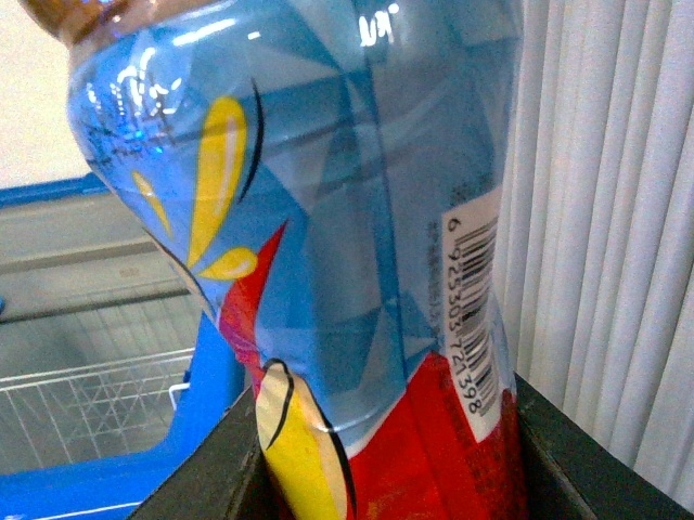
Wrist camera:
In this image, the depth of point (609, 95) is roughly 399 mm.
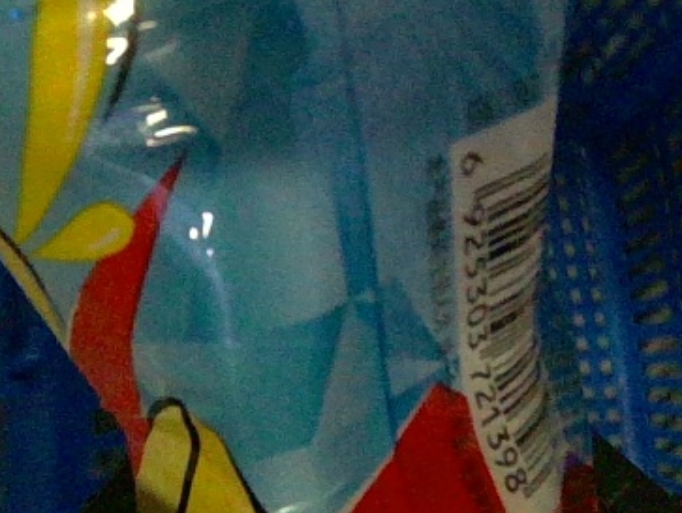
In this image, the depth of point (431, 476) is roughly 64 mm.
